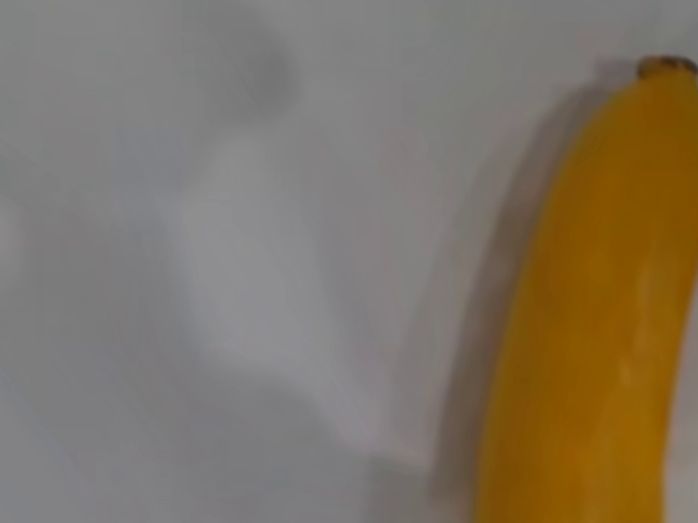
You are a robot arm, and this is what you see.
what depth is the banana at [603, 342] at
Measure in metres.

0.211 metres

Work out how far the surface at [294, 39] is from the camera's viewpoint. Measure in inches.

9.8 inches

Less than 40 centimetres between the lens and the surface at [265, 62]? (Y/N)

Y

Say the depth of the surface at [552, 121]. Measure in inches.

9.8 inches

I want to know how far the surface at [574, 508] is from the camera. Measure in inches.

8.2 inches

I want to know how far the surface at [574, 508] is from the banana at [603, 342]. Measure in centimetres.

3.4 centimetres

